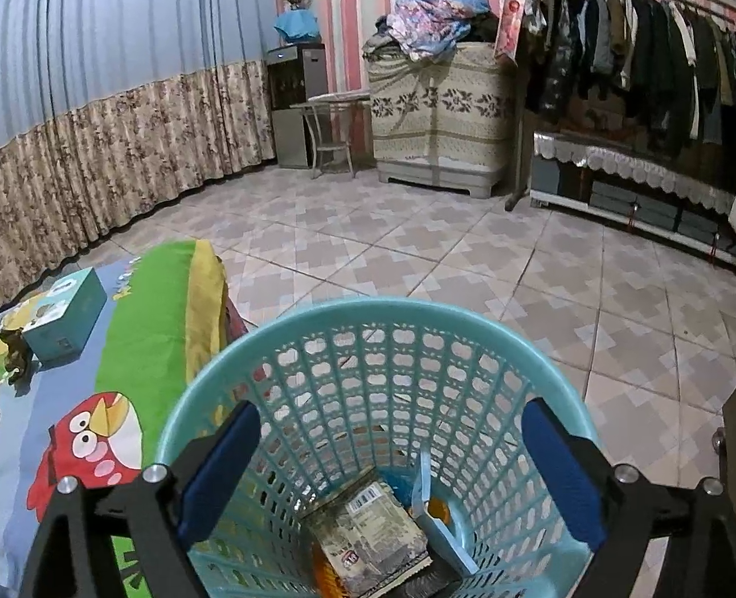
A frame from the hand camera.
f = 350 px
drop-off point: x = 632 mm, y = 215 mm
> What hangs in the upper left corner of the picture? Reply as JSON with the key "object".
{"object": "curtain"}
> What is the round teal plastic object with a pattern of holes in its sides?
It is a plastic basket.
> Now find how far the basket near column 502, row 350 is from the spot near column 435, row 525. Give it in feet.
0.6
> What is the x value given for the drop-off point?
The x value of the drop-off point is 632 mm.
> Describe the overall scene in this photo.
The photo shows a room with a tiled floor, seen from between two dark gripper fingers above an openwork container holding a few discarded items. A bed with a colourful cartoon cover is on the left, and long drapes cover the wall behind it. Towards the back are some furniture, a cloth-covered cabinet and a rack of dark clothes.
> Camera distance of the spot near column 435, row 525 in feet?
0.9
